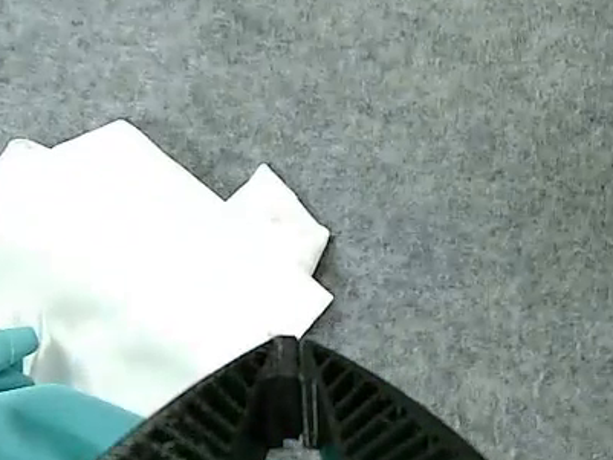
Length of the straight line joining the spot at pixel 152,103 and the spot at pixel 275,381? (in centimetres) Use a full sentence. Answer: The estimated distance from the spot at pixel 275,381 to the spot at pixel 152,103 is 17.8 centimetres.
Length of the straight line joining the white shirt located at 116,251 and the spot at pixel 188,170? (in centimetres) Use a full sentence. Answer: The estimated distance from the spot at pixel 188,170 to the white shirt located at 116,251 is 4.2 centimetres.
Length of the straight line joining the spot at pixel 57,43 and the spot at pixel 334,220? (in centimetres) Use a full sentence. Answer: The estimated distance from the spot at pixel 334,220 to the spot at pixel 57,43 is 12.8 centimetres.
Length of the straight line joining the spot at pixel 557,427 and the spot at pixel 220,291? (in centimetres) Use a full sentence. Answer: The estimated distance from the spot at pixel 220,291 to the spot at pixel 557,427 is 13.4 centimetres.
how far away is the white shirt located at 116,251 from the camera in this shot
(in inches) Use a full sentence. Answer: Seen from the camera, the white shirt located at 116,251 lies at a depth of 10.0 inches.
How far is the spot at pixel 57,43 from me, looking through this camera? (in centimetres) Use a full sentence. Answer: The spot at pixel 57,43 has a depth from the camera of 27.6 centimetres.
